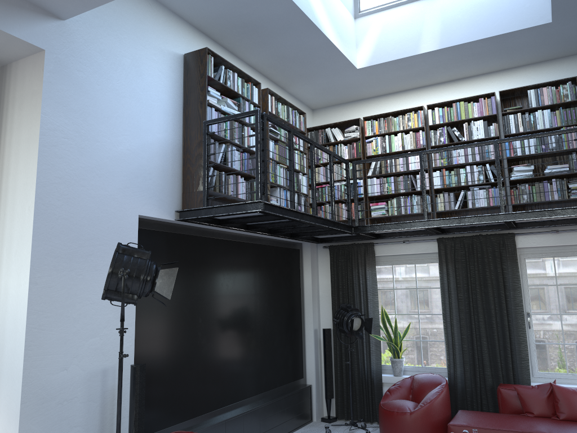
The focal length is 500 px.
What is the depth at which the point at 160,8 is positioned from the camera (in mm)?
4856

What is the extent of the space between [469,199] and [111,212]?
4.31 m

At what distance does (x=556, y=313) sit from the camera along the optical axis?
19.6ft

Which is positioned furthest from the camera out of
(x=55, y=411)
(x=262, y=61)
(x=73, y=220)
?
(x=262, y=61)

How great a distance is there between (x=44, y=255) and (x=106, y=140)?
108cm

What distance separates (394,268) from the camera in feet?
22.9

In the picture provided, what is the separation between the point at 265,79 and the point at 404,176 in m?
2.26

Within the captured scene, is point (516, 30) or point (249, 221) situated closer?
point (249, 221)

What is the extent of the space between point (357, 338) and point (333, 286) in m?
0.95

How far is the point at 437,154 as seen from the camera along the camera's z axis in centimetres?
654

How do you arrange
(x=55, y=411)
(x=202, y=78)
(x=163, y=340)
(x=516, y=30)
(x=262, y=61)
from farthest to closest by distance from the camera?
1. (x=262, y=61)
2. (x=516, y=30)
3. (x=202, y=78)
4. (x=163, y=340)
5. (x=55, y=411)

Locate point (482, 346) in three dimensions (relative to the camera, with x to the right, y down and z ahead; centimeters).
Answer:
(235, 182, 605)

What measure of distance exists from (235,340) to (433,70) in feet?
13.8

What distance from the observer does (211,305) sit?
5235 millimetres

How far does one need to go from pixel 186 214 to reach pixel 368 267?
3.14 metres

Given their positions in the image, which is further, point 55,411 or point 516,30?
point 516,30

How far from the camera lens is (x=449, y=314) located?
6332 mm

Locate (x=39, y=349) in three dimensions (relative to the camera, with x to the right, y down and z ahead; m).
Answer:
(-1.67, 1.03, 3.36)

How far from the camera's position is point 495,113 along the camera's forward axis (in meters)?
6.27

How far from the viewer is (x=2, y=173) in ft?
12.0

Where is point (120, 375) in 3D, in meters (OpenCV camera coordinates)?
(-1.07, 1.13, 3.17)

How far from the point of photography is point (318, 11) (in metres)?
5.44
